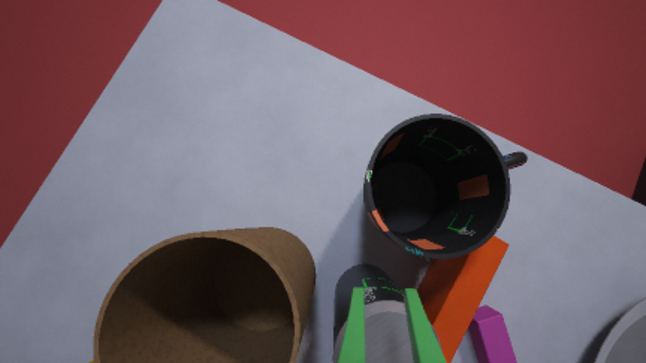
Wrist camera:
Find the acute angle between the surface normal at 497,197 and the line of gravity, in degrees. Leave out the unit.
88
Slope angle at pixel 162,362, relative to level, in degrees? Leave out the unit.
90
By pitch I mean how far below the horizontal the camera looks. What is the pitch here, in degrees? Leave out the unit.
83
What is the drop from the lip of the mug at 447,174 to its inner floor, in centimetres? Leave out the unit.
10.6
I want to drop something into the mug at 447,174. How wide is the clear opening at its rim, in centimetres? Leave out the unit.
8.0
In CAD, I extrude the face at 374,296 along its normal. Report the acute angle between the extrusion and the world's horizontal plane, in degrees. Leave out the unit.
1
